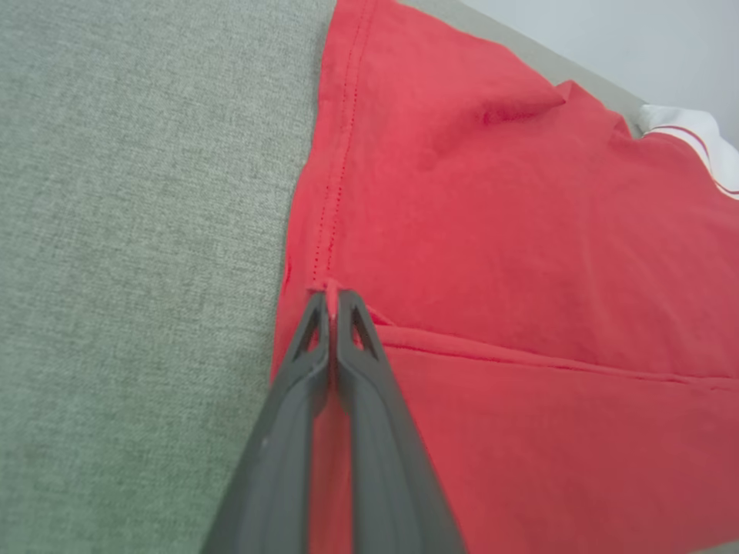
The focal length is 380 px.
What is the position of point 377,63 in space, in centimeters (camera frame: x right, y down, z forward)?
(0.4, -10.6, 18.9)

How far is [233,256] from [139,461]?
0.068 m

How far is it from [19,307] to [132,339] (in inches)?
1.24

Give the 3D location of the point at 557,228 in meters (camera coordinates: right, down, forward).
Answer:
(0.095, -0.024, 0.200)

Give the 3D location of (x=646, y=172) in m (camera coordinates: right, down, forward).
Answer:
(0.194, -0.073, 0.281)

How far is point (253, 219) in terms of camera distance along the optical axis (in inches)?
5.22

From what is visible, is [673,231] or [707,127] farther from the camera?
[707,127]

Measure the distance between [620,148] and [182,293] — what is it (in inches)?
11.82

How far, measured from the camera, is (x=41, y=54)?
0.405 feet

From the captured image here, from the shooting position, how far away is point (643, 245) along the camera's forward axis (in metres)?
0.241

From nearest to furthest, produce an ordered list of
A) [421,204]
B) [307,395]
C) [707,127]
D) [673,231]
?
[307,395] → [421,204] → [673,231] → [707,127]

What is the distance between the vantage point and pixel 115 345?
0.326ft

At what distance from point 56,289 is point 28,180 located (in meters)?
0.039

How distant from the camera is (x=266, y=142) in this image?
14.8 centimetres

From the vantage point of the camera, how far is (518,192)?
19.7 cm

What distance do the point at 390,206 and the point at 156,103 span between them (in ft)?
0.325

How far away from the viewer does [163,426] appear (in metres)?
0.098

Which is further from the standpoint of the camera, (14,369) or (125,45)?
(125,45)

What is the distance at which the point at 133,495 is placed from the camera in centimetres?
9.0

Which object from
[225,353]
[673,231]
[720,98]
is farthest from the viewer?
[720,98]

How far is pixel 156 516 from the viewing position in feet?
0.296

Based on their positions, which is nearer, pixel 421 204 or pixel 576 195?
pixel 421 204

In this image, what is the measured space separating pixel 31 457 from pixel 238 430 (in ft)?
0.174
